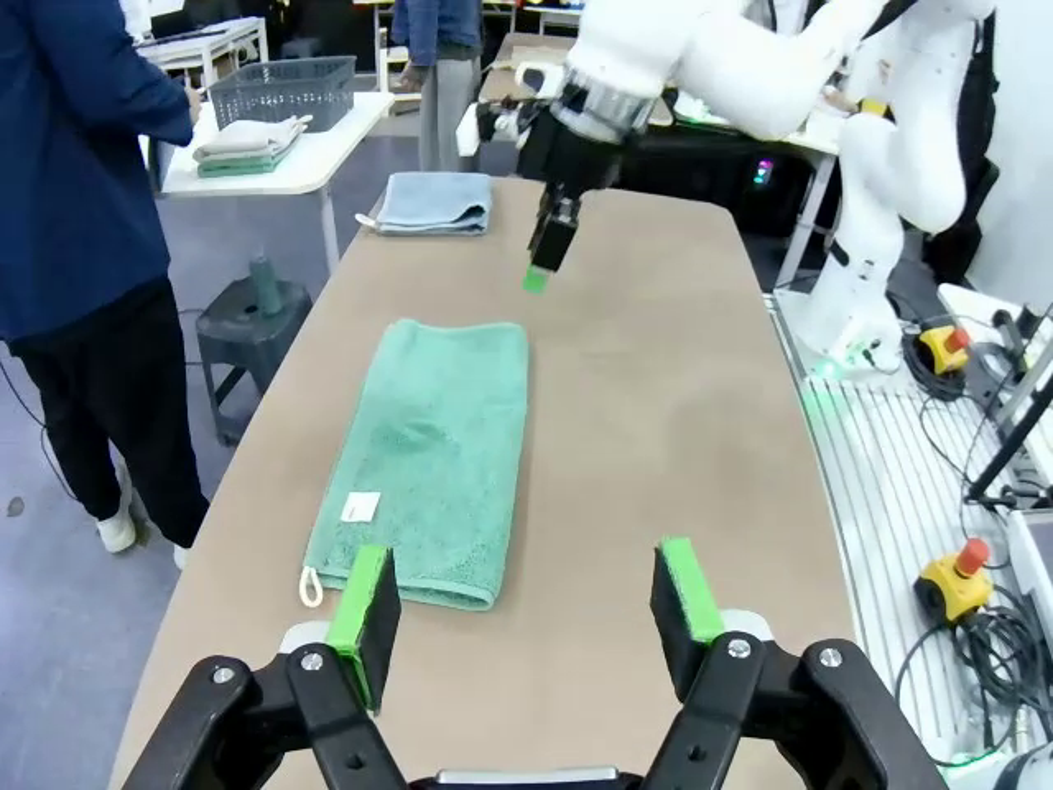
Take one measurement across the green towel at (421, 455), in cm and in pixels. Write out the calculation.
Actual size ~ 17.0 cm
Edge pixels: (343, 443), (517, 471)
Size in the image = sqrt((517 - 343)**2 + (471 - 443)**2) = 176 px
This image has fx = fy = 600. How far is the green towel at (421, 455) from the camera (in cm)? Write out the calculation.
Depth = focal length * actual size / size in the image = 600 * 17.0 / 176 = 58.0 cm
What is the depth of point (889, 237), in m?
0.77
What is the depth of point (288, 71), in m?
1.21
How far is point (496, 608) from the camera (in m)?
0.46
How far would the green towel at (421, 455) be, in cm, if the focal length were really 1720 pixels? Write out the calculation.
Depth = focal length * actual size / size in the image = 1720 * 17.0 / 176 = 166.1 cm
